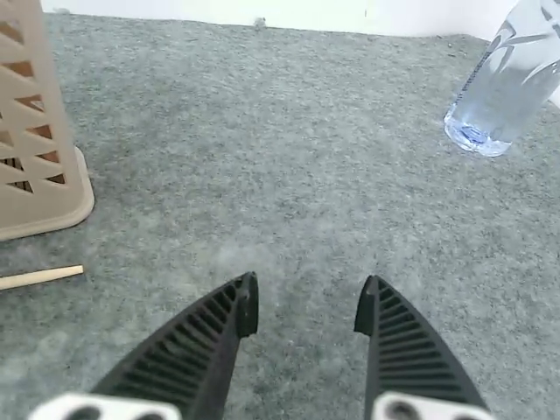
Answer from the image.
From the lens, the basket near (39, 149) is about 17 centimeters away.
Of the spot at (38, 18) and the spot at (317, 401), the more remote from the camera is the spot at (317, 401).
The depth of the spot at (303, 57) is 34 centimeters.
